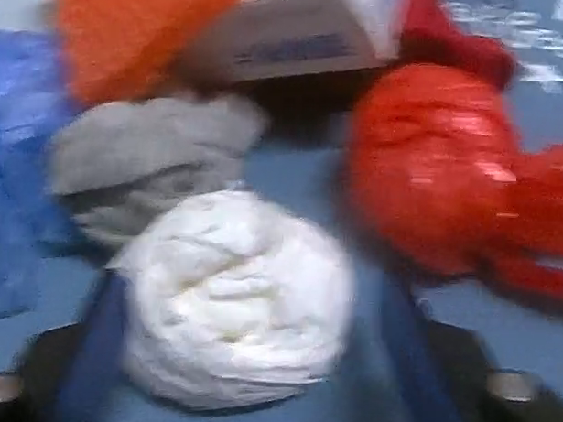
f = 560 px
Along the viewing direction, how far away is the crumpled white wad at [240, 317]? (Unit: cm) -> About 11.2 centimetres.
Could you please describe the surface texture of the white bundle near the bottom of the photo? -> Crumpled and wrinkled
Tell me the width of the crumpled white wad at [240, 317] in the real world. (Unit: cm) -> Close to 5.1 centimetres.
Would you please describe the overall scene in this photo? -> Several crumpled bundles, including white, grey and shiny red ones, rest on a blue surface. Blue material is at the left edge, with something orange and a box-like object with printing towards the top. The dark, blurred tips of a gripper appear at the bottom, on either side of the white bundle.
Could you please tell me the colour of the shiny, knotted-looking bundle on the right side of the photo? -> The shiny bundle on the right is red.
